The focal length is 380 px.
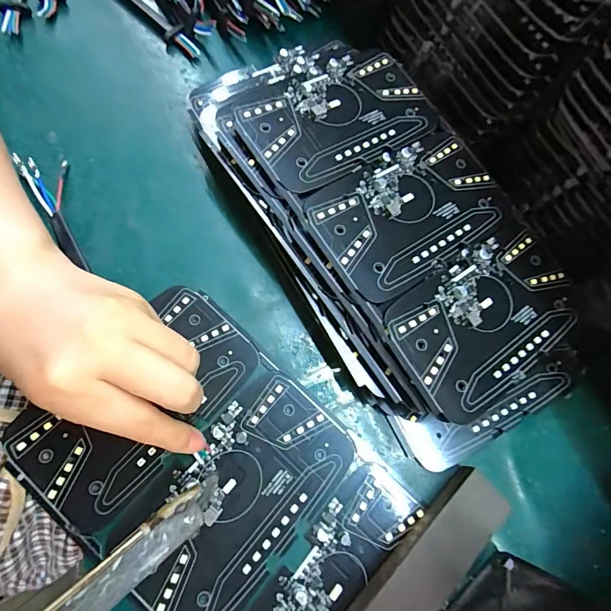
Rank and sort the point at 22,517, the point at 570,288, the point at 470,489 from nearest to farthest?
1. the point at 470,489
2. the point at 570,288
3. the point at 22,517

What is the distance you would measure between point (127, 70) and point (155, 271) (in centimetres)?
16.9

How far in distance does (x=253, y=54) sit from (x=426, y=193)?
0.613 feet

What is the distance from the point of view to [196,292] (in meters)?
0.24

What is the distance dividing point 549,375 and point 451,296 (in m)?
0.10

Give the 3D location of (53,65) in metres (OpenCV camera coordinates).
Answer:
(-0.186, -0.177, 0.279)

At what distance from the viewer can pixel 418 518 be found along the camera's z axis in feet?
0.73

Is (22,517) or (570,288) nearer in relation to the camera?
(570,288)

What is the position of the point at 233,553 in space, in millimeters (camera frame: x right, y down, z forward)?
(-39, 133, 202)

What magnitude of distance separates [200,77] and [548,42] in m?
0.24

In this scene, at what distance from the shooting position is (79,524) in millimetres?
195

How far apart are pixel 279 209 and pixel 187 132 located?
11.1cm

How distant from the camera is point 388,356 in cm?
21.4

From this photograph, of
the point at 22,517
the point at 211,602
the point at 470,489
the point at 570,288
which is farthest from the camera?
the point at 22,517

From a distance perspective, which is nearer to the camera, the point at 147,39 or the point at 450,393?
the point at 450,393

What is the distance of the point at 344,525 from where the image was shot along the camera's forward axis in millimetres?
215

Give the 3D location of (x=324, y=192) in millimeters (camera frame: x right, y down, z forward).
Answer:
(12, -68, 229)

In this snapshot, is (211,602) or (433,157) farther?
(433,157)

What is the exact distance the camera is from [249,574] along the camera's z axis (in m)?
0.20

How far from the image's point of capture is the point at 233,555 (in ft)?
0.66

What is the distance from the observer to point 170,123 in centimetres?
27.9

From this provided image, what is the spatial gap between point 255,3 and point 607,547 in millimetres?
442

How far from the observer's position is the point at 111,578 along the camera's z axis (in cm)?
14.3
